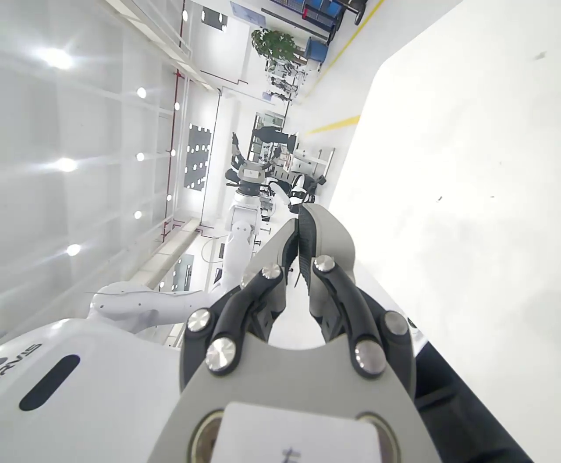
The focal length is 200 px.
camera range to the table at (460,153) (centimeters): 32.1
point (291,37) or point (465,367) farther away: point (291,37)
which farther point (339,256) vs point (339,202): point (339,202)
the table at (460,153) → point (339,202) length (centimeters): 41.7
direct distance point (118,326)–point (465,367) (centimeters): 63.9
